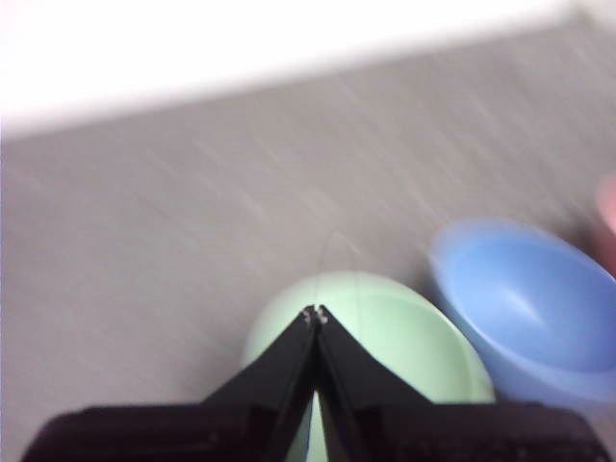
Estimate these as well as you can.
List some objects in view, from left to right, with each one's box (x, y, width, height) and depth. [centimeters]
green bowl: [243, 271, 251, 191], 35.4 cm
blue bowl: [432, 218, 184, 193], 39.9 cm

